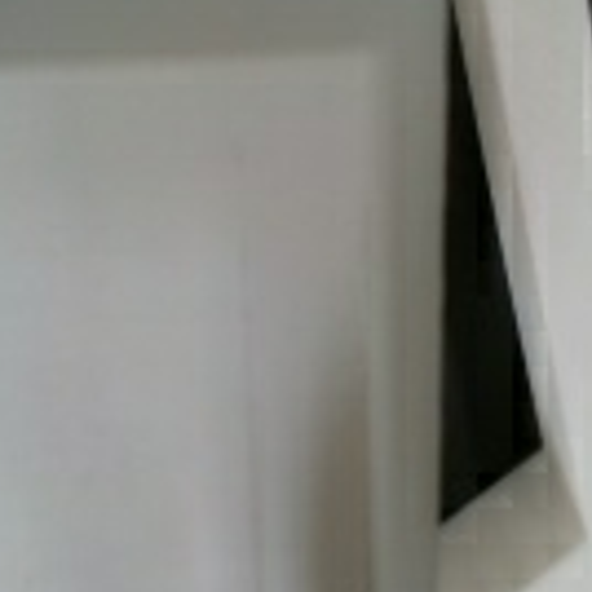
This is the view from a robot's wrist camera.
The distance from the camera to the spot at pixel (x=497, y=483) is 19.7 centimeters.
The z-distance from the camera to the spot at pixel (x=510, y=271) is 18.0 centimeters.
The spot at pixel (x=510, y=19) lies at roughly 14.7 centimeters from the camera.
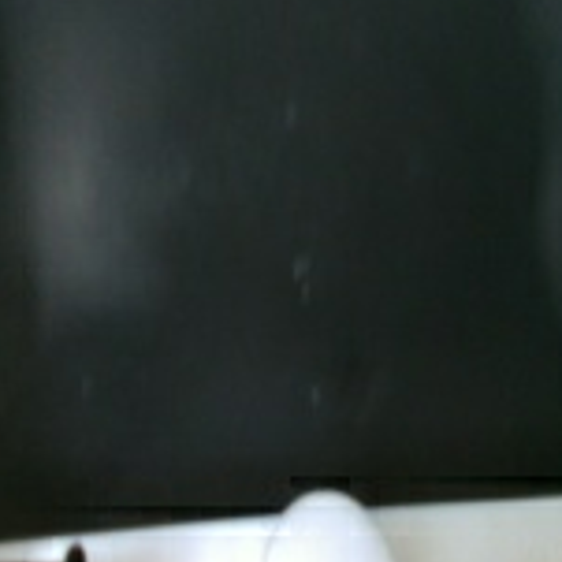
The distance from the camera to the spot at pixel (x=299, y=314) is 9.7 centimeters.
The z-distance from the camera to the spot at pixel (x=370, y=478) is 10.9 centimeters.
The spot at pixel (x=355, y=161) lies at roughly 8.9 centimeters from the camera.
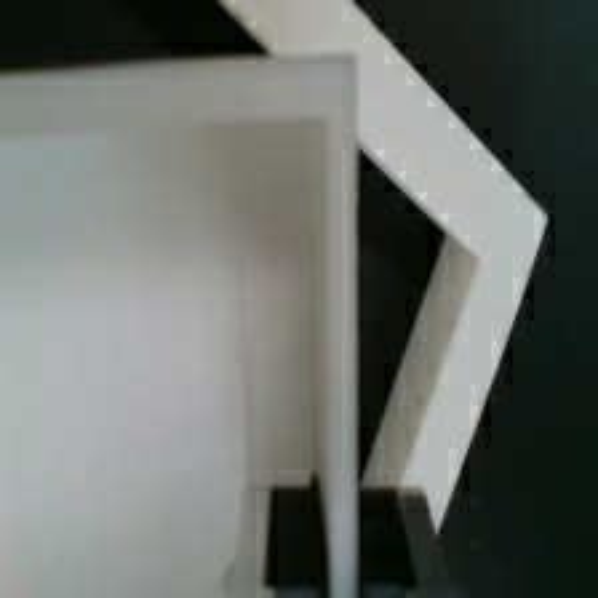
The distance from the camera to the spot at pixel (x=399, y=233) is 18.4 centimeters.
The z-distance from the camera to the spot at pixel (x=537, y=457) is 20.6 centimeters.
The spot at pixel (x=505, y=556) lies at roughly 21.3 centimeters from the camera.
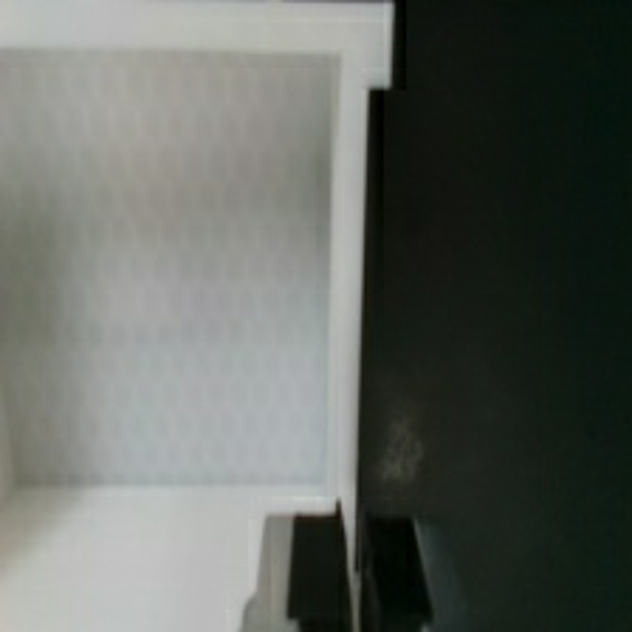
The distance from the camera to the spot at pixel (x=455, y=117) is 12.0 centimeters.
The z-distance from the camera to the spot at pixel (x=486, y=221) is 12.6 centimeters.
The spot at pixel (x=514, y=478) lies at roughly 14.3 centimeters from the camera.
